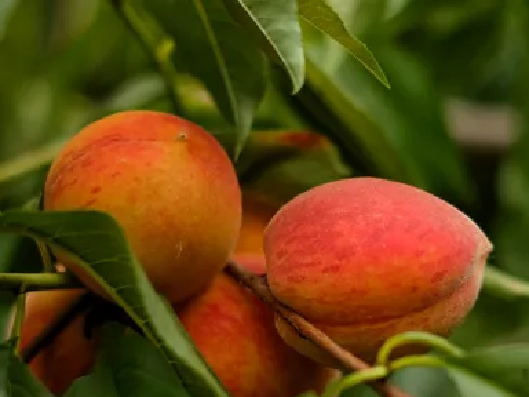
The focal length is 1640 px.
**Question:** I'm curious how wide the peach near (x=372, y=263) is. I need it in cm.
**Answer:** 6.2 centimeters

